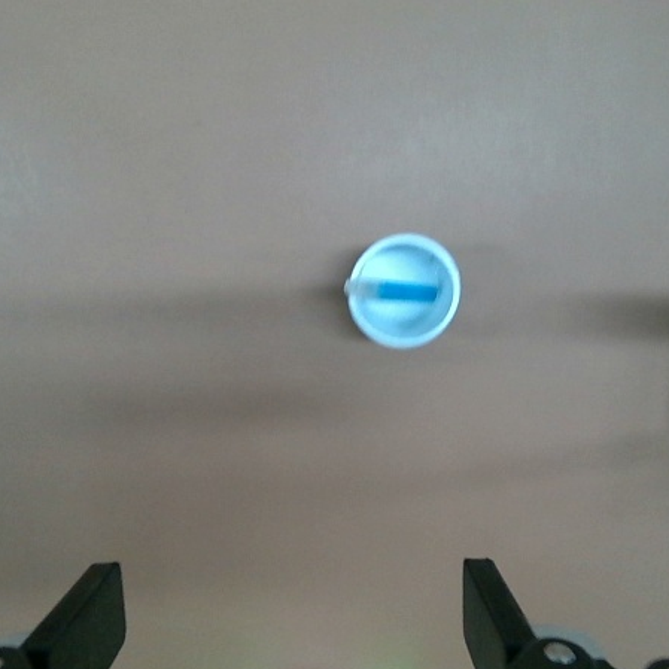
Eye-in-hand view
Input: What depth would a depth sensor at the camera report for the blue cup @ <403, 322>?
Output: 55.2 cm
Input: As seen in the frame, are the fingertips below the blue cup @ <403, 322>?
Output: Yes
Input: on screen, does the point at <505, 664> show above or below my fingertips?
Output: Below
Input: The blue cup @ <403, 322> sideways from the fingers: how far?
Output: 8.3 cm right
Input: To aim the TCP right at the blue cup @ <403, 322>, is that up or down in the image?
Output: Up
